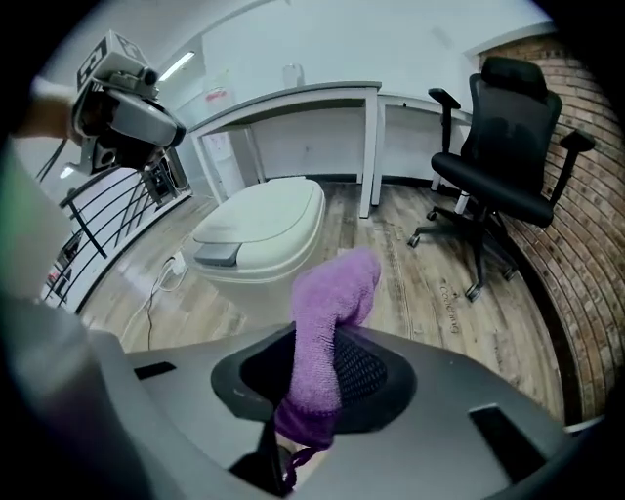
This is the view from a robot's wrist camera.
For this image, determine the depth of point [249, 187]. Give it in inches. Just the number.

12.9

the depth at point [372, 332] in inches? Just the number.

3.4

Point [345, 243] vs point [327, 280], which is nearer the lens?

point [327, 280]

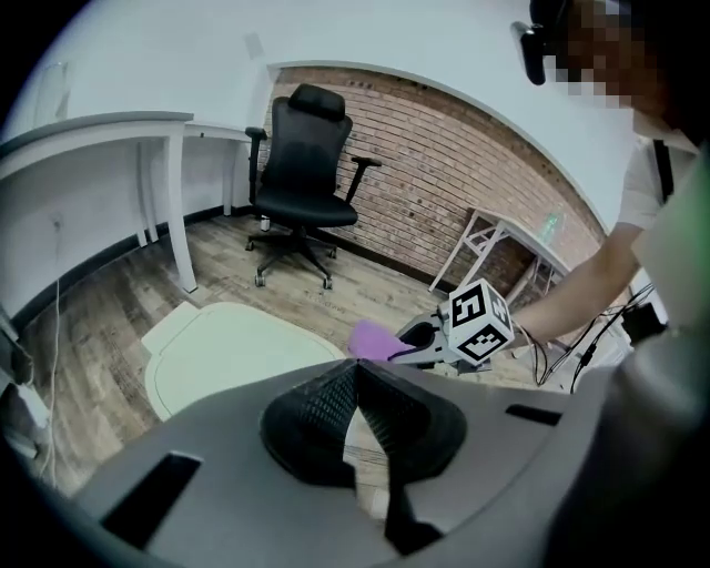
For this image, determine the depth of the brick wall at [466, 178]. Give it in inches. Just the number.

38.3

the depth at the black office chair at [302, 166] in inches? Just the number.

35.2

Point [429, 294] vs point [421, 165], which is nearer the lens?

point [421, 165]

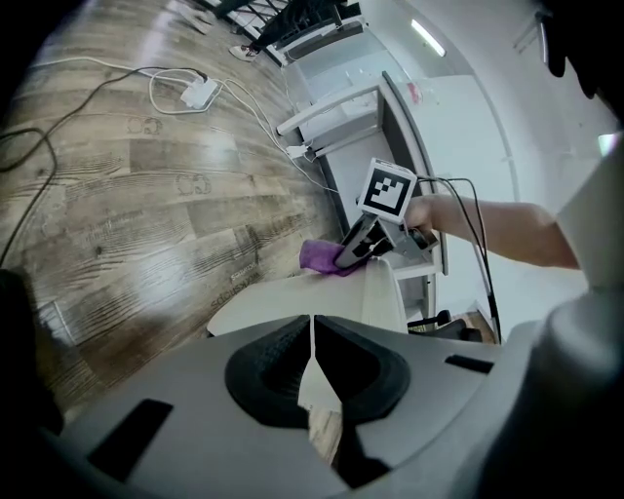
For this image, determine the depth of point [334, 260]. Give it in inches. Just the number.

10.8

the depth at point [319, 193] in inches? Just the number.

48.6

Point [222, 126] vs point [358, 184], which is nearer the lens?

point [222, 126]

